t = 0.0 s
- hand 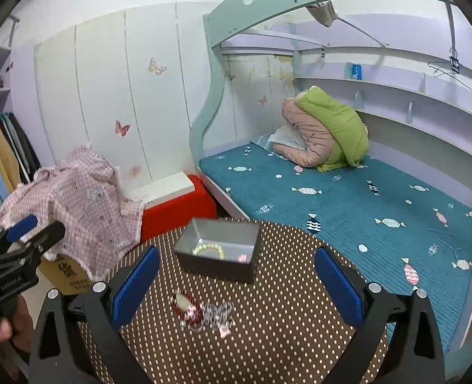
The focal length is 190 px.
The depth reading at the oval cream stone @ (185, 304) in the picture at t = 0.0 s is 28.8 centimetres.
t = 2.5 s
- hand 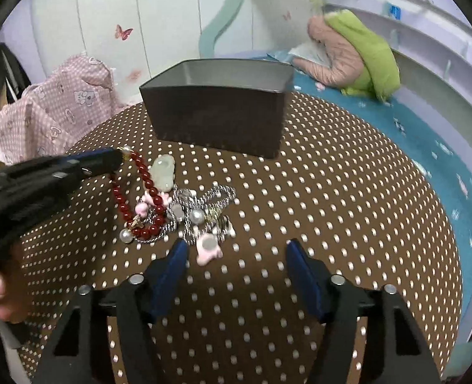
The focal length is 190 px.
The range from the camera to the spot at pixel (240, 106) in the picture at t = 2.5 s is 14.5 centimetres.
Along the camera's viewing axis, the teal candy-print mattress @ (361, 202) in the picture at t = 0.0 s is 87.9 centimetres out.
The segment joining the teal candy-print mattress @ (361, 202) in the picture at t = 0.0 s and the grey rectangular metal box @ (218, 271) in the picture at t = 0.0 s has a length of 90.8 centimetres.
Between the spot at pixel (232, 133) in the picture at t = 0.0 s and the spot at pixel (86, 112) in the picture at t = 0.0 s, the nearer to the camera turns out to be the spot at pixel (86, 112) in the picture at t = 0.0 s.
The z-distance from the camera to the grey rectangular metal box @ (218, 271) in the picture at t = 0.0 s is 31.9 centimetres.
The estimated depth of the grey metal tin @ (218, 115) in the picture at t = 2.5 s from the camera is 15.9 centimetres.
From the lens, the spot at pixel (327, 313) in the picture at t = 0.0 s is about 24.2 centimetres away.
